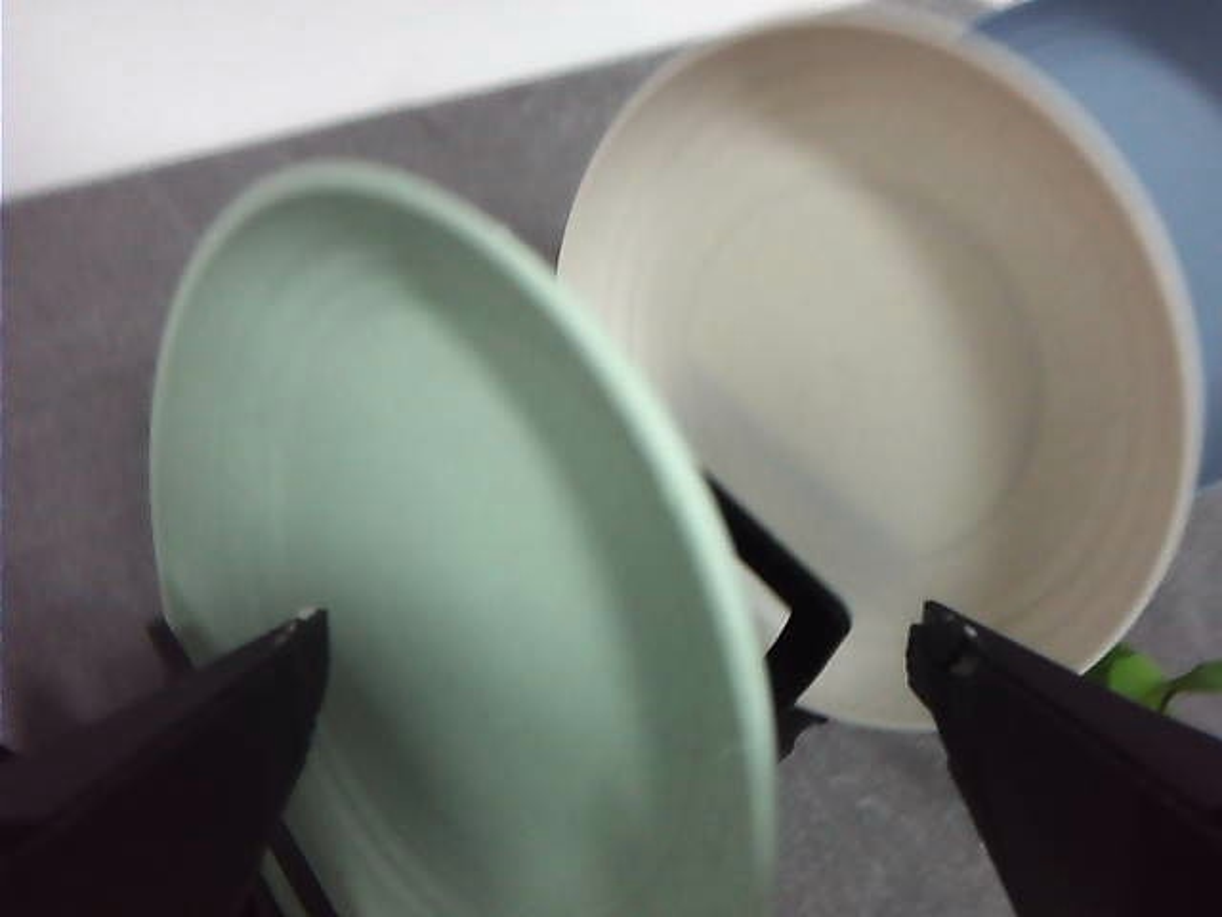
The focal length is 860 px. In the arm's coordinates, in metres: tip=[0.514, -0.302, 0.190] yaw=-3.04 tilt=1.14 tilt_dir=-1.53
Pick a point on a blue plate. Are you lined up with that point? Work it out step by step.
Blue plate: at (1138, 62)
Going straight down, the gripper lands at: (589, 815)
Offset right in the picture ≈ 0.197 m
Offset up in the picture ≈ 0.261 m
Picture right, in the arm's axes = (cos(yaw), sin(yaw)) = (cos(-3.04), sin(-3.04)) = (-0.995, -0.101)
Picture up, in the arm's axes = (-sin(yaw), cos(yaw)) = (0.101, -0.995)
Move = offset right × picture right + offset up × picture up = 0.197 × (-0.995, -0.101) + 0.261 × (0.101, -0.995) = (-0.170, -0.280) m
Goal = tip + move = (0.514, -0.302) + (-0.170, -0.280) = (0.344, -0.582) m
Length of the move = √((-0.170)² + (-0.280)²) = 0.328 m
Lined up (within 0.02 m)? 0.328 ≥ 0.02, so no
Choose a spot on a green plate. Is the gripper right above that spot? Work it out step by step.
Green plate: at (405, 444)
Going straight down, the gripper lands at: (589, 815)
Offset right in the picture ≈ -0.048 m
Offset up in the picture ≈ 0.072 m
Picture right, in the arm's axes = (cos(yaw), sin(yaw)) = (cos(-3.04), sin(-3.04)) = (-0.995, -0.101)
Picture up, in the arm's axes = (-sin(yaw), cos(yaw)) = (0.101, -0.995)
Move = offset right × picture right + offset up × picture up = -0.048 × (-0.995, -0.101) + 0.072 × (0.101, -0.995) = (0.055, -0.067) m
Goal = tip + move = (0.514, -0.302) + (0.055, -0.067) = (0.569, -0.369) m
Length of the move = √(0.055² + (-0.067)²) = 0.087 m
Lined up (within 0.02 m)? 0.087 ≥ 0.02, so no
